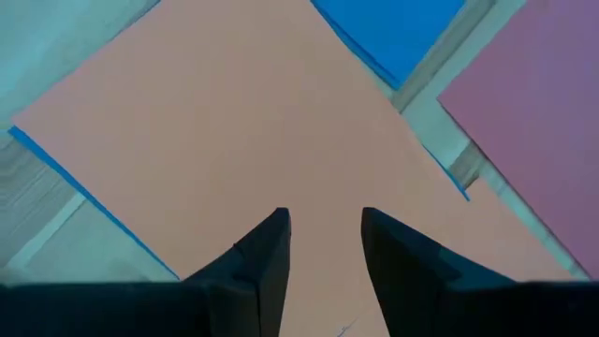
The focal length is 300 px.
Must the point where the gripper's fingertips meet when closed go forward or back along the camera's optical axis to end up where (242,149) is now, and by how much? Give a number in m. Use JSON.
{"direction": "forward", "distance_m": 0.143}

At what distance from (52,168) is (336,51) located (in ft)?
0.80

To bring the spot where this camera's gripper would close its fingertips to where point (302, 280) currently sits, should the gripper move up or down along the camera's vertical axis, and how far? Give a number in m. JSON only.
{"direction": "down", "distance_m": 0.077}

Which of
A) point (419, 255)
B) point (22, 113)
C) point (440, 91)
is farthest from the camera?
point (440, 91)

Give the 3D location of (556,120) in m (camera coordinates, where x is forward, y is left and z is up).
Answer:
(0.302, -0.256, 0.052)

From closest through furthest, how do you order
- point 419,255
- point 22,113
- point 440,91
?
point 419,255 → point 22,113 → point 440,91

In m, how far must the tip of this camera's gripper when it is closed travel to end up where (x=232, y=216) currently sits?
0.16

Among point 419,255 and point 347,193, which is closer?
point 419,255

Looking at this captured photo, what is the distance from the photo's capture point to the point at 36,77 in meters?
0.22

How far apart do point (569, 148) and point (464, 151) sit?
120 millimetres

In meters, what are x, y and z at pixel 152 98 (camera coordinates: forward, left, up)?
(0.238, 0.118, 0.058)

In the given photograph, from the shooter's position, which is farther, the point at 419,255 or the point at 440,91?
the point at 440,91

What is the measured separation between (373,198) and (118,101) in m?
0.23

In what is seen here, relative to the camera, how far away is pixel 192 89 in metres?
0.24

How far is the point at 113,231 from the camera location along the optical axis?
23.9 cm

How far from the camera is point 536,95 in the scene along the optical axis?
0.30 meters

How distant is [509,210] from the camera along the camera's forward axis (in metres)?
0.30

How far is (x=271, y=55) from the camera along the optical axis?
251mm

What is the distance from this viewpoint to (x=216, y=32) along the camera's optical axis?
243 mm

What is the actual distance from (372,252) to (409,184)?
0.20 meters

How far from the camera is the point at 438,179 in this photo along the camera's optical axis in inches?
11.18

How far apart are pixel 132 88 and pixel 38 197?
0.357ft

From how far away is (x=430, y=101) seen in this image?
0.912ft

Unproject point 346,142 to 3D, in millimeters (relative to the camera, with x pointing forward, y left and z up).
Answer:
(267, -39, 26)

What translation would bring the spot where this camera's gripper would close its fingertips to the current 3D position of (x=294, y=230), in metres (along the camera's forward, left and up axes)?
(0.154, 0.017, -0.032)

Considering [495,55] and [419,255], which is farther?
[495,55]

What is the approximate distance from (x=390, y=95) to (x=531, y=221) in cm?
19.7
